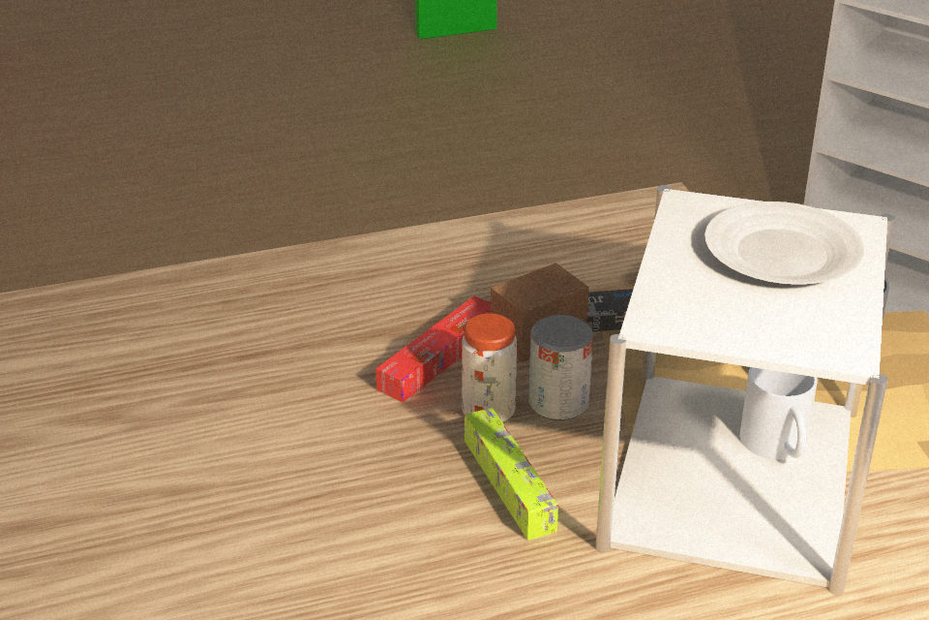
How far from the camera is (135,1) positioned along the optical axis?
489.2 centimetres

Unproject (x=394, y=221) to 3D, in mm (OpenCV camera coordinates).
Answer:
(-179, -225, 3722)

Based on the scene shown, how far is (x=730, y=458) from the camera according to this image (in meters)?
1.698

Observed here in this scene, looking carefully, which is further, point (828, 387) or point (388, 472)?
point (828, 387)

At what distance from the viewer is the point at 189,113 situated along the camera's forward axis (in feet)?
13.828

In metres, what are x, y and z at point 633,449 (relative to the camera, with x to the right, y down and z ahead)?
(0.198, 0.164, 1.710)

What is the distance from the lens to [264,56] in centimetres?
453.4

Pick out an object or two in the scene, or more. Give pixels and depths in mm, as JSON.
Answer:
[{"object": "can", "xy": [560, 367], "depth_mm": 1723}]

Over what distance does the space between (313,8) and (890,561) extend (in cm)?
363.8

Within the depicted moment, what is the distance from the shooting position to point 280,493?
1.664m

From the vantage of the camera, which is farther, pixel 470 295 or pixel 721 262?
pixel 470 295

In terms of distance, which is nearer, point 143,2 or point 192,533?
point 192,533

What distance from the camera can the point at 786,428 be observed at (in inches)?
65.73

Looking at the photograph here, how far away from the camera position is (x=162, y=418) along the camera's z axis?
1777 mm

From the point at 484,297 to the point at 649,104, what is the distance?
240.4cm

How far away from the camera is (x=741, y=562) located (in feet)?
5.111

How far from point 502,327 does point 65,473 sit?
1.754 ft

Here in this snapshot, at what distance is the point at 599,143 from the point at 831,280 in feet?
8.469
